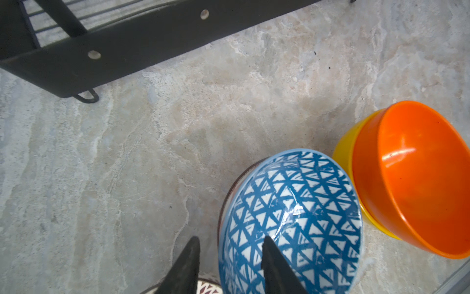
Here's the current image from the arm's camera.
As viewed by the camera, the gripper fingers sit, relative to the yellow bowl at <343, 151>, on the left.
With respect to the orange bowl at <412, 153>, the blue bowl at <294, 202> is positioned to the left in the frame.
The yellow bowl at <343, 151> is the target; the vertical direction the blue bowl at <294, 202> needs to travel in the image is up.
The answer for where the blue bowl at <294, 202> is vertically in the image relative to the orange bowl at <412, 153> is down.
